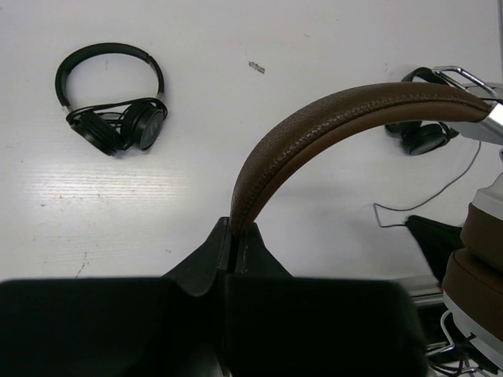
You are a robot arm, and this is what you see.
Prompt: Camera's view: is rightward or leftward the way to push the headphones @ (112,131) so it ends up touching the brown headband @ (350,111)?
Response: rightward

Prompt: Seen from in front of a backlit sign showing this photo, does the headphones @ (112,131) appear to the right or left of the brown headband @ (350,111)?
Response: left

